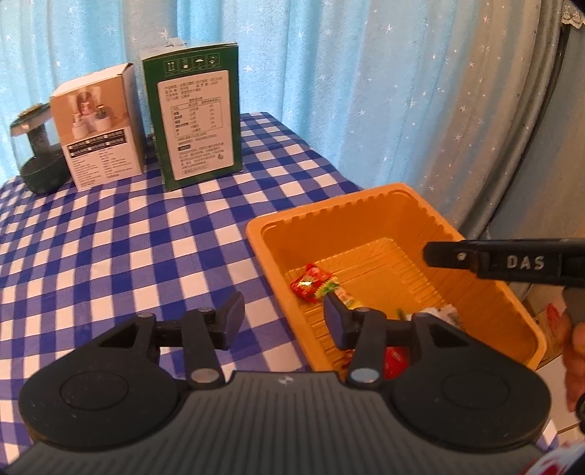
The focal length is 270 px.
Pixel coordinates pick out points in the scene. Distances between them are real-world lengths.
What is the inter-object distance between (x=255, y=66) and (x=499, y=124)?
85.9 centimetres

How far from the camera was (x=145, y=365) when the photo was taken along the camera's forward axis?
5.8 cm

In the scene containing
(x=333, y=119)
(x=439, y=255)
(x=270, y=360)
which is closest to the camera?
(x=439, y=255)

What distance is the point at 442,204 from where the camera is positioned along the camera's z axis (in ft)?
3.41

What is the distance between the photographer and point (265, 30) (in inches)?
19.61

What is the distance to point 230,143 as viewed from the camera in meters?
0.39

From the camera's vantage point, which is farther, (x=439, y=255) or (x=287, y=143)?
(x=287, y=143)

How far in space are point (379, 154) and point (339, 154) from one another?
5.07 inches

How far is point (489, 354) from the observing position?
0.06m

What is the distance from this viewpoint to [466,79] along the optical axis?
2.241 ft

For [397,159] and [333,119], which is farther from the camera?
[397,159]

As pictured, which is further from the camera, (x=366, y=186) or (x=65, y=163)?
(x=366, y=186)

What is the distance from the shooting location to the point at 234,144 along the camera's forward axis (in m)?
0.39

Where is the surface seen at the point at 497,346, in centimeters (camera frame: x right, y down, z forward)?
(22.9, 12.5, 20.8)

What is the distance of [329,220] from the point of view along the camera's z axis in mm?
290

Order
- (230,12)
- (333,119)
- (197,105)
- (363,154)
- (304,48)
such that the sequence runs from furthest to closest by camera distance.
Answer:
(363,154) → (333,119) → (304,48) → (230,12) → (197,105)

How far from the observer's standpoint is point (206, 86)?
310 mm

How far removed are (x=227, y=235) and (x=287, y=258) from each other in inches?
3.42

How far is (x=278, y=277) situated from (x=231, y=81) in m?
0.27

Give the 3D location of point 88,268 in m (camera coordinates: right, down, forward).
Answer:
(-0.245, 0.047, 0.274)

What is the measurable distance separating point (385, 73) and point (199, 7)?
1.702 ft

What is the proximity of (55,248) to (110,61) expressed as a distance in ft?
1.78

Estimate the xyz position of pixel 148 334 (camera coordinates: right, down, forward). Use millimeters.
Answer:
(-44, 34, 76)
